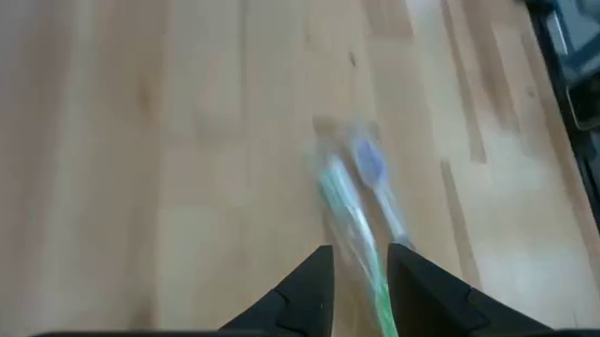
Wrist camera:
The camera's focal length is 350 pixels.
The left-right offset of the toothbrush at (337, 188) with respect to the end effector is 7 millimeters to the left.
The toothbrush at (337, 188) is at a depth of 208 millimeters.
